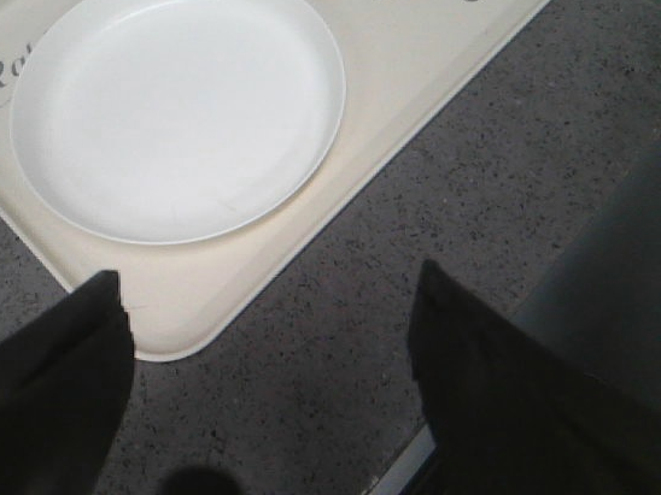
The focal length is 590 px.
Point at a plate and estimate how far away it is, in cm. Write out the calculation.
Pixel: (180, 102)
Edges: (11, 132), (344, 77)
Apparent size = √((344 - 11)² + (132 - 77)²) = 338 px
Physical size ≈ 18.7 cm
Depth = focal length × physical size / apparent size = 590 × 18.7 / 338 = 32.6 cm
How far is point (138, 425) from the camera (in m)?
0.27
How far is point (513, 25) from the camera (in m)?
0.35
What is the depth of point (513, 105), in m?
0.33
